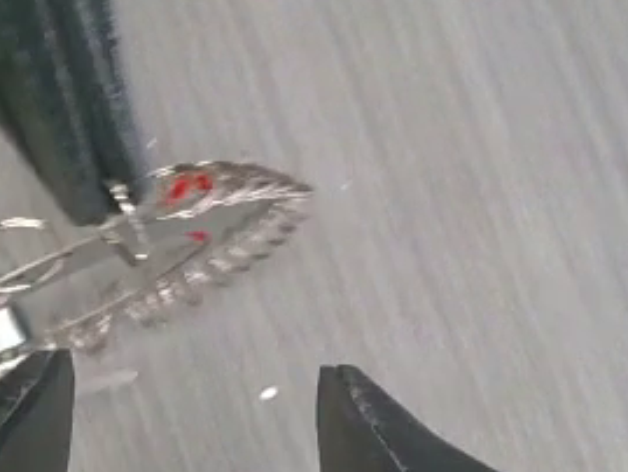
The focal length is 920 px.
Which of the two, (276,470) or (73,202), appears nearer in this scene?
(73,202)

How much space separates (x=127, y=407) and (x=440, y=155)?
0.177 m

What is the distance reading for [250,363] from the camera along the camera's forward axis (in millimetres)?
369

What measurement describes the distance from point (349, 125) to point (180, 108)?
7.4cm

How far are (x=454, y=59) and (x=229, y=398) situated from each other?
0.186 metres

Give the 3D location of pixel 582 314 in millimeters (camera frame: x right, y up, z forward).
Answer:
(118, -35, 419)

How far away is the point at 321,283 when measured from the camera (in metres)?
0.386

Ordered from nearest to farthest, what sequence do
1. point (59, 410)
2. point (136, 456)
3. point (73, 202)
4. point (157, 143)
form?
point (59, 410) < point (73, 202) < point (136, 456) < point (157, 143)

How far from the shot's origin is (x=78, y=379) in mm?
347

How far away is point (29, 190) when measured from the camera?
1.172 ft

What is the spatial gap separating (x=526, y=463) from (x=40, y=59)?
0.300m

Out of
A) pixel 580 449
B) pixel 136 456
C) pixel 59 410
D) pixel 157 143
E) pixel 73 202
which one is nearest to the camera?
pixel 59 410

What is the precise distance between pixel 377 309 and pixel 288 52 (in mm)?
118

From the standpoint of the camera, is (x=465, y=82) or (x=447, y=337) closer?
(x=447, y=337)

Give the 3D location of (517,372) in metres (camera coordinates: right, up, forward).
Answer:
(0.086, -0.059, 0.403)

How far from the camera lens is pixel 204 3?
1.307 ft

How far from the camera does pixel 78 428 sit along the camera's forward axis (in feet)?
1.125

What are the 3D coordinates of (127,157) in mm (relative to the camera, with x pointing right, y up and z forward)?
(-38, 16, 181)

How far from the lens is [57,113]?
0.169m

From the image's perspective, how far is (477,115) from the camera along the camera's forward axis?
42.6cm

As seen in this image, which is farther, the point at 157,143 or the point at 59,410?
the point at 157,143

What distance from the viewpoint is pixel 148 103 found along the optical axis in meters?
0.380

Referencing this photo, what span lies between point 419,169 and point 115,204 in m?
0.240
